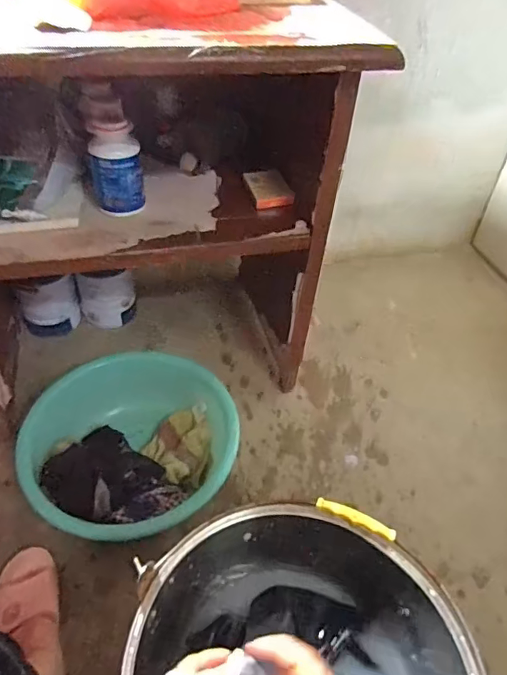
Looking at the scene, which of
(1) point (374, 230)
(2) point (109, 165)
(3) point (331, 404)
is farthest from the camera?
(1) point (374, 230)

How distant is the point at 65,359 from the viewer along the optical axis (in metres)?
1.125

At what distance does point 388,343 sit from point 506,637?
0.613m

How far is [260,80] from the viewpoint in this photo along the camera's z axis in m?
0.842

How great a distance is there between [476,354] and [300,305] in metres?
0.524

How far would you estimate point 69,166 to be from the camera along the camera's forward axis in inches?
30.69

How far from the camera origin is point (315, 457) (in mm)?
943

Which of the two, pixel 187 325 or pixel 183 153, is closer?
pixel 183 153

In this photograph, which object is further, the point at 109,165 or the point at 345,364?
the point at 345,364

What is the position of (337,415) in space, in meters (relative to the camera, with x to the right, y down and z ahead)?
(0.173, 0.161, 1.011)

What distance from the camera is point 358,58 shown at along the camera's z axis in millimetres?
562

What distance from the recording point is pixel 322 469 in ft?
3.030

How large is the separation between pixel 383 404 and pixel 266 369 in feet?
0.855

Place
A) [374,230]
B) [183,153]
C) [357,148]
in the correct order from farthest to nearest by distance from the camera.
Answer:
[374,230] → [357,148] → [183,153]

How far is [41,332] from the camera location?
3.529 feet

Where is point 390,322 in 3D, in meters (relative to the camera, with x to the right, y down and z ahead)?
(0.343, -0.038, 1.224)

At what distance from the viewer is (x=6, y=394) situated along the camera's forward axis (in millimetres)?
879

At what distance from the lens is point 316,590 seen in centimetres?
61.2

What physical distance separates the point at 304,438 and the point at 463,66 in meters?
0.863

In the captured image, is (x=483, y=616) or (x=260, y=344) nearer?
(x=483, y=616)

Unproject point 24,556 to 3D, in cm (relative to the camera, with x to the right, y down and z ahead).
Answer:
(-36.0, 34.6, 77.1)

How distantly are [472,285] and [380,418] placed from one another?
562 millimetres

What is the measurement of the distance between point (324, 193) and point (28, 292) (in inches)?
26.03
